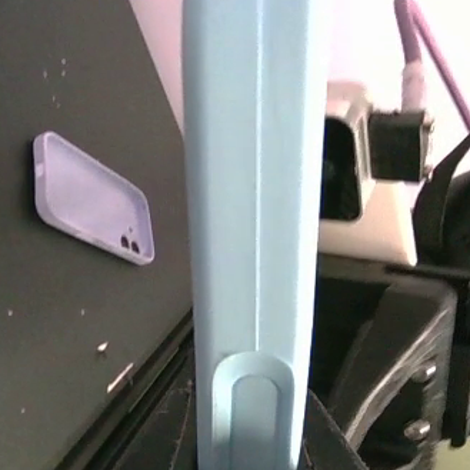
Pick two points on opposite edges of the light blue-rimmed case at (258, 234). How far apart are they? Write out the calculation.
Real span ≈ 1.3 cm
Opposite edges: (190, 234), (316, 234)
Apparent span = 316 − 190 = 126 px
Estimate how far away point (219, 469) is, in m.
0.07
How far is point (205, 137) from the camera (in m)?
0.06
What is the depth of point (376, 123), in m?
0.17
